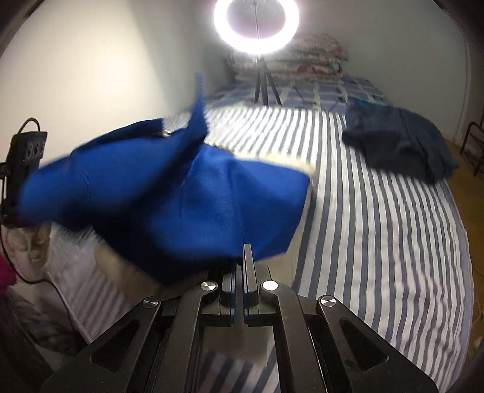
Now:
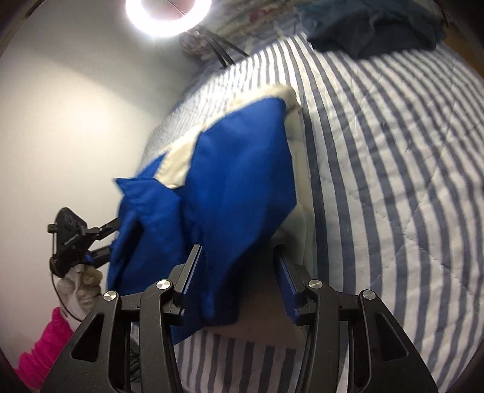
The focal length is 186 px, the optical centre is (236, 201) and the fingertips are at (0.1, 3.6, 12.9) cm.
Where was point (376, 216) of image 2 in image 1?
[335, 291]
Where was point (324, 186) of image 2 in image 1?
[308, 258]
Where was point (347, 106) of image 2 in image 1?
[346, 204]
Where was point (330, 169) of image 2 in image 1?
[316, 247]
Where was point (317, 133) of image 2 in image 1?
[317, 215]
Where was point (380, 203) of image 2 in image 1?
[341, 283]
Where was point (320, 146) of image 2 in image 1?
[315, 227]
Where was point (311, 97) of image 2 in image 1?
[322, 183]
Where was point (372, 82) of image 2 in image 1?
[372, 193]
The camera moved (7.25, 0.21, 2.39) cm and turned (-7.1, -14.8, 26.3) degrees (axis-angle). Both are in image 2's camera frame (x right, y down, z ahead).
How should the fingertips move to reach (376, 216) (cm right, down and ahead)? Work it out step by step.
In image 1: (335, 291)
Lens distortion: too large to triangulate
Estimated depth ≈ 11.7 cm
Right of the camera ≈ 11.1 cm
Down from the camera ≈ 1.2 cm
From the fingertips = (right, down, depth) - fingertips = (11.1, 1.2, 11.7) - (0.1, 3.6, 12.9) = (11.0, -2.4, -1.2) cm
Between the fingers? no
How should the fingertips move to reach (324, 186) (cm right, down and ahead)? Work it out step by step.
In image 1: (308, 258)
Lens distortion: too large to triangulate
Estimated depth ≈ 15.9 cm
Right of the camera ≈ 8.2 cm
Down from the camera ≈ -1.4 cm
From the fingertips = (right, down, depth) - fingertips = (8.2, -1.4, 15.9) - (0.1, 3.6, 12.9) = (8.1, -5.0, 3.0) cm
Between the fingers? no
